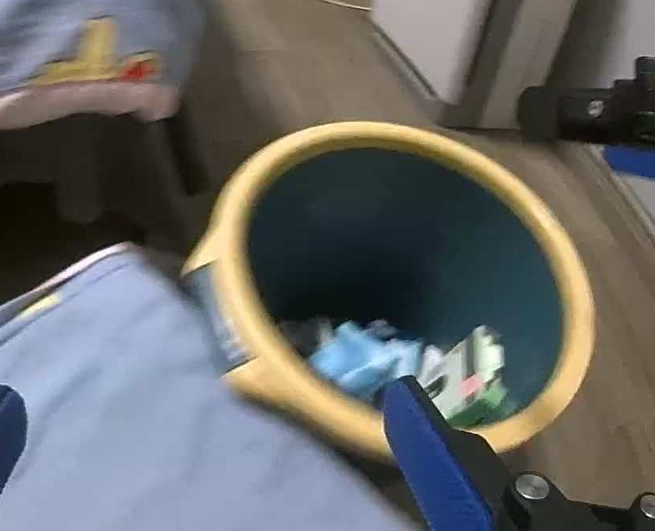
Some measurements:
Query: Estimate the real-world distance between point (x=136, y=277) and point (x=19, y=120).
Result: 12.8 cm
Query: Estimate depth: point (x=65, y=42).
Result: 23.0 cm
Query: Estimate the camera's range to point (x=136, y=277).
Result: 28.3 cm
